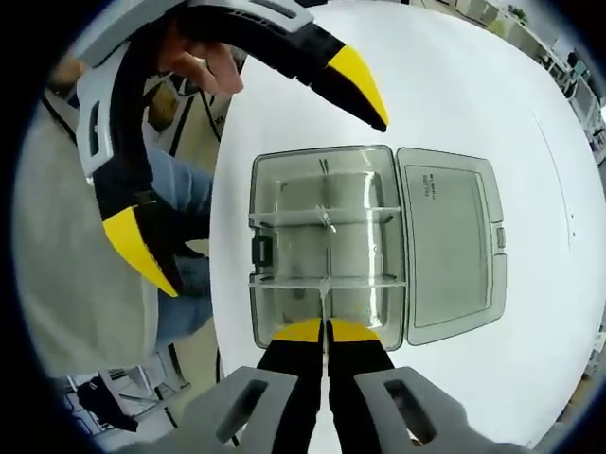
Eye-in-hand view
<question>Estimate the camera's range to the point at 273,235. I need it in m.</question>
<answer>Somewhere near 0.187 meters.</answer>
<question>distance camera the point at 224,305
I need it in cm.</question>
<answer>Roughly 19.3 centimeters from the viewpoint.</answer>
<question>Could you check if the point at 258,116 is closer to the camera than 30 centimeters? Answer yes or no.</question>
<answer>Yes</answer>
